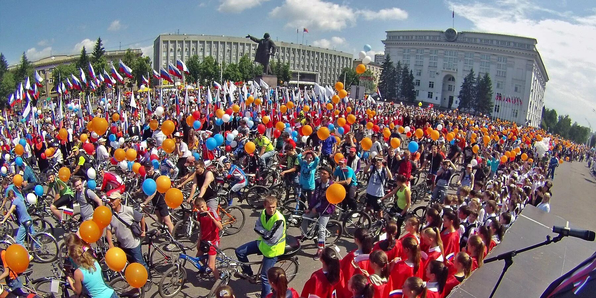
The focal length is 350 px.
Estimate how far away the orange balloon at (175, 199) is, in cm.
543.8
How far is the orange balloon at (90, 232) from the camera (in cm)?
425.4
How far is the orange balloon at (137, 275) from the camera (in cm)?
399.2
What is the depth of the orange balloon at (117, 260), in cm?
402.7
